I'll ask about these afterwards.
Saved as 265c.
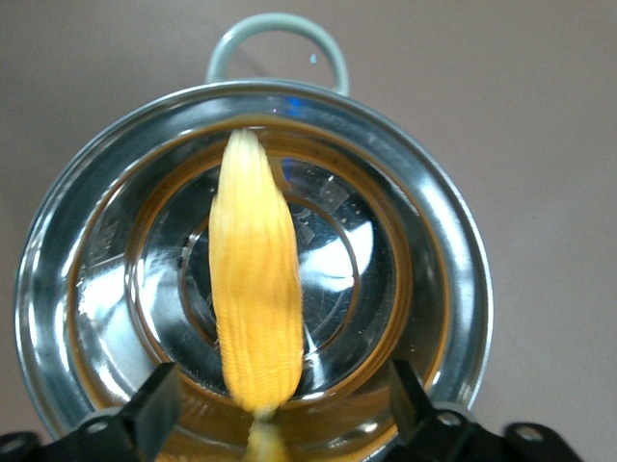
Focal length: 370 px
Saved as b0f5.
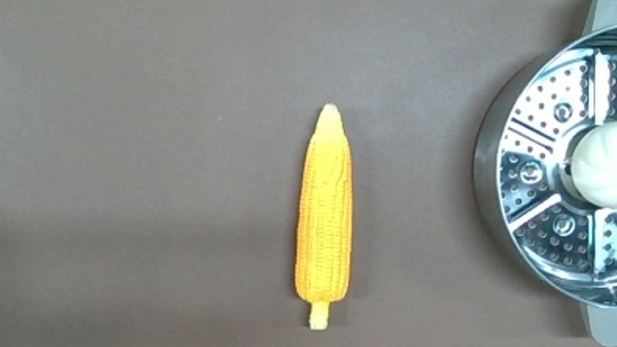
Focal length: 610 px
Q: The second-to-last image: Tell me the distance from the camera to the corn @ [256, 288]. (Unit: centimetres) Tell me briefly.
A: 20.1 cm from the camera.
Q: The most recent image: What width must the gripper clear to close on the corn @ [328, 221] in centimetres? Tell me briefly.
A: The corn @ [328, 221]: about 5.2 cm.
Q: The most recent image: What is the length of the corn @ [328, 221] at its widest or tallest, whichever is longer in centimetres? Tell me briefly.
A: 21.0 cm or so.
